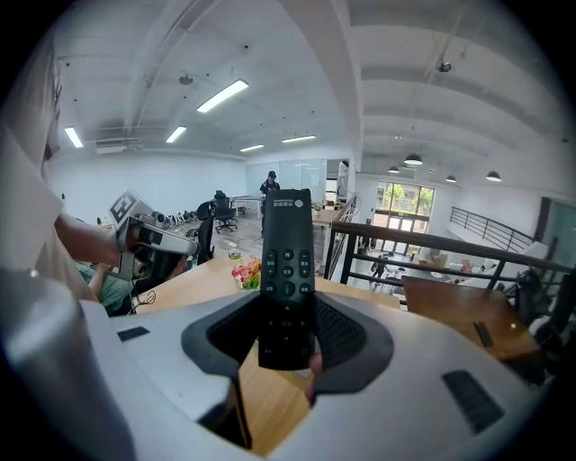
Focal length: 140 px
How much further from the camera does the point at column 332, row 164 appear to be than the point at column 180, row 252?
around 462 cm

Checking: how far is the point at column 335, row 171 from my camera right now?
around 485 cm

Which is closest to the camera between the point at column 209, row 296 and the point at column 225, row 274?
the point at column 209, row 296

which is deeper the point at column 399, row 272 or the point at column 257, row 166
the point at column 257, row 166

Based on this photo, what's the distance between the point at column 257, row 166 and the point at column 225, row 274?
around 607 cm

